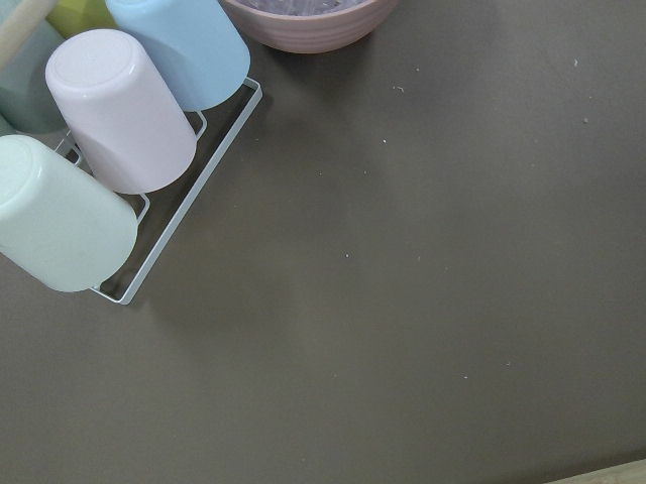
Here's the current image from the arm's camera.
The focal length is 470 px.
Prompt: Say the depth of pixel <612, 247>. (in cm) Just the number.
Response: 38.8

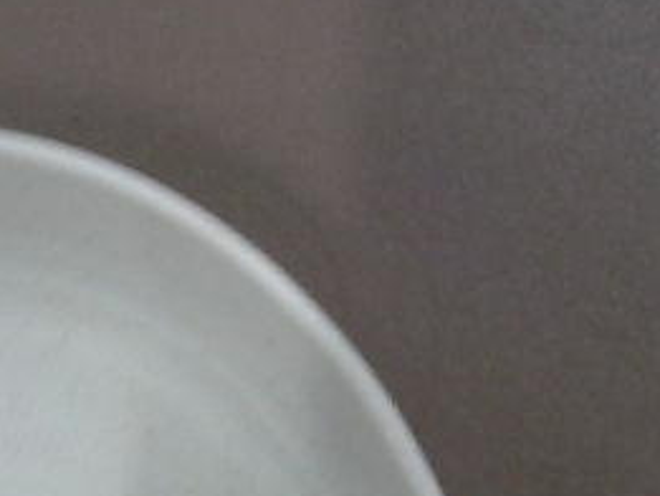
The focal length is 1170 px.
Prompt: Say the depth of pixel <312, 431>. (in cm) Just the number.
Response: 18.2

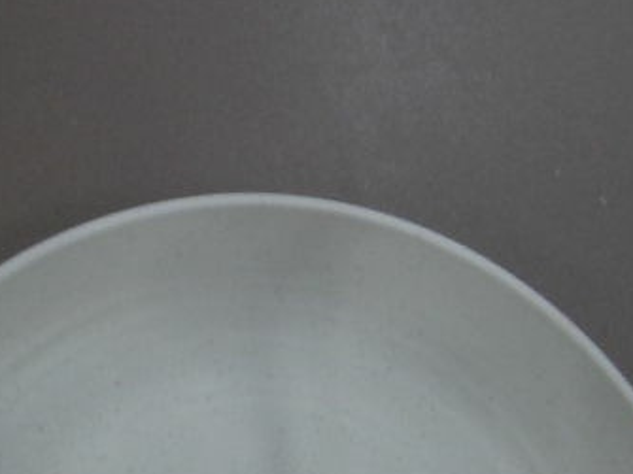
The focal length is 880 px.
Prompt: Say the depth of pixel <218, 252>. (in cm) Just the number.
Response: 20.2

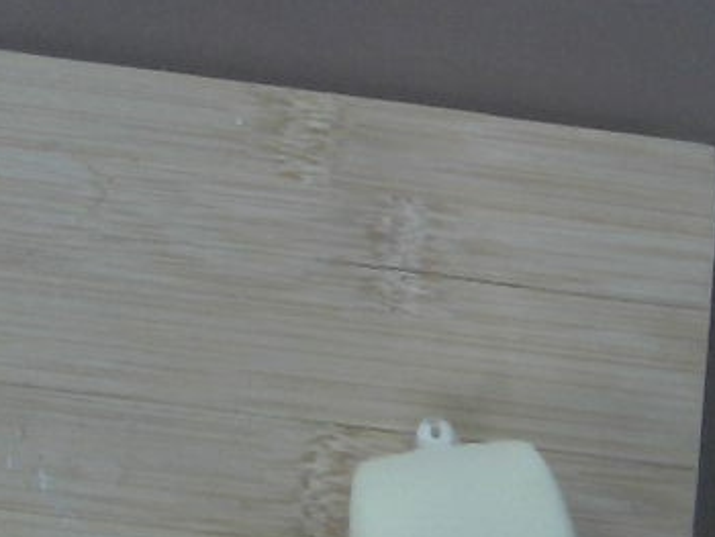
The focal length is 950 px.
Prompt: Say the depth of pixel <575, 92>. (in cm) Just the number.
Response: 20.4

